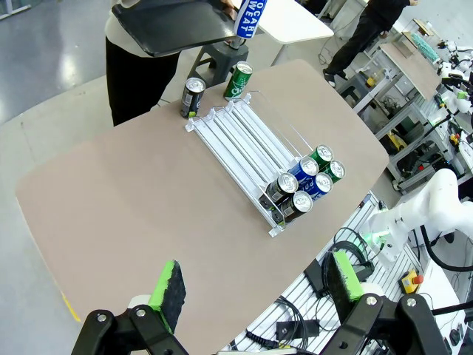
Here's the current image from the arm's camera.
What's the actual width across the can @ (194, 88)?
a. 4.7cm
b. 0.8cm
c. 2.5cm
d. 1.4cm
a
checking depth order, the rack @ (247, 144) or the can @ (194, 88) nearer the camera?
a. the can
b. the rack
a
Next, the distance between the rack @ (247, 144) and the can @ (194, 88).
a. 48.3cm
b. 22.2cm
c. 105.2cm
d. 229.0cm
b
